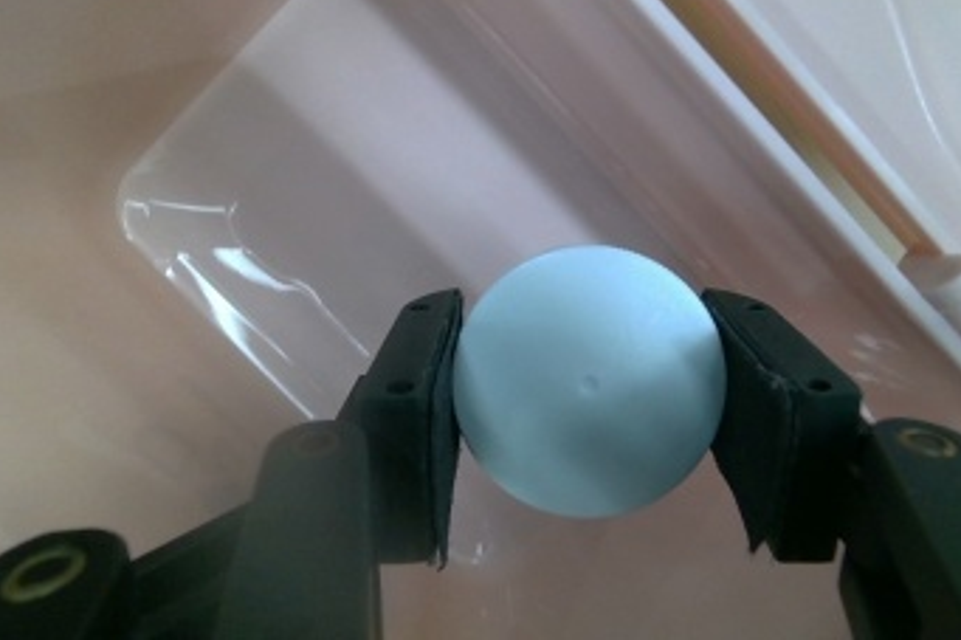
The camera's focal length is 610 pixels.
Input: the smooth pale-blue ball, width
Output: 0.039 metres
Input: how far away is the smooth pale-blue ball from the camera in this shot
Output: 0.086 metres
